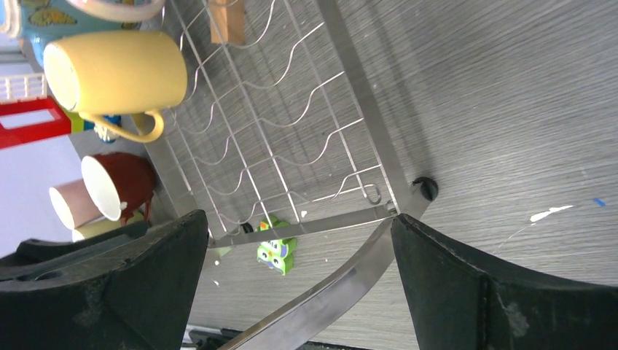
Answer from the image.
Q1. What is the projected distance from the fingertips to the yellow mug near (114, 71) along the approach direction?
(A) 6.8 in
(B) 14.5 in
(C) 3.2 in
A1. (A)

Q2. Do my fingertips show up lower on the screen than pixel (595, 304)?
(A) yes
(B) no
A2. (B)

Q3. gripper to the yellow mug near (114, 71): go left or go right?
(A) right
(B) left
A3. (B)

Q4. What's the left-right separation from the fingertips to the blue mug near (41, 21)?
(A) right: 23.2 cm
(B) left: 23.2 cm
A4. (B)

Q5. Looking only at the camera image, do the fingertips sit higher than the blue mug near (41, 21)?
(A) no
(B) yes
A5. (A)

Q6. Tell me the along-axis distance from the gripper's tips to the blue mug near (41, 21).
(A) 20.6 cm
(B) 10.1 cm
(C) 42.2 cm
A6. (A)

